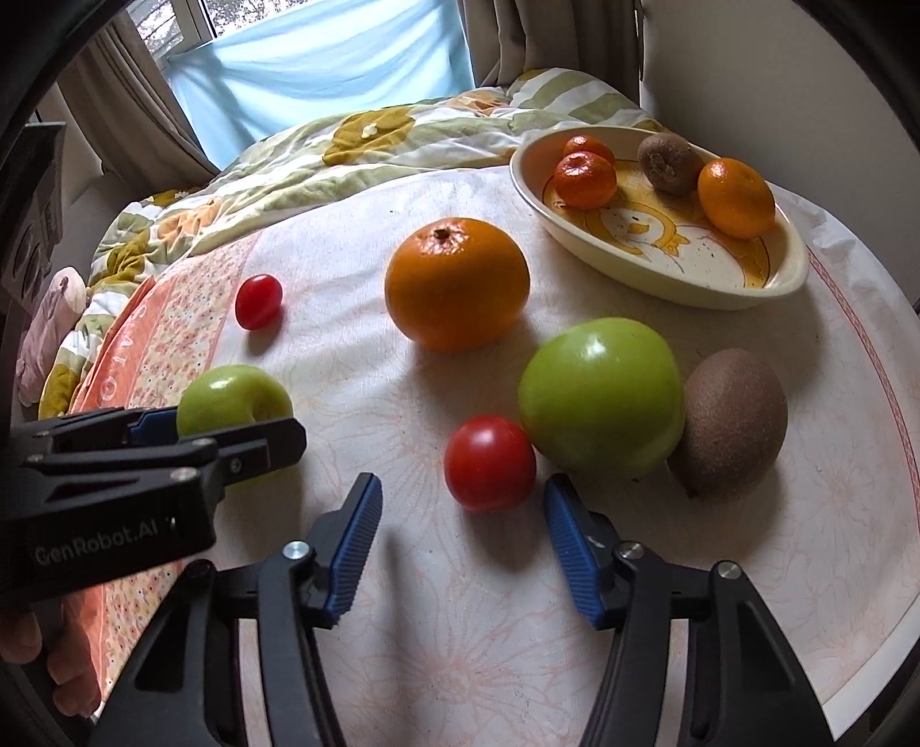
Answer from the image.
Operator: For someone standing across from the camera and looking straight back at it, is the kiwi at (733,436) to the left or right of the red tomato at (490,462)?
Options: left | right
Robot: left
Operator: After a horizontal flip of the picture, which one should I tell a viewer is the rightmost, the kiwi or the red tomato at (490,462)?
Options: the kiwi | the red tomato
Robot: the red tomato
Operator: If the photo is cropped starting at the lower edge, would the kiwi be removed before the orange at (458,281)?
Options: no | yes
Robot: yes
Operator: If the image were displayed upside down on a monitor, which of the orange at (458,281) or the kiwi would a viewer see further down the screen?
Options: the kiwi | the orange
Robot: the orange
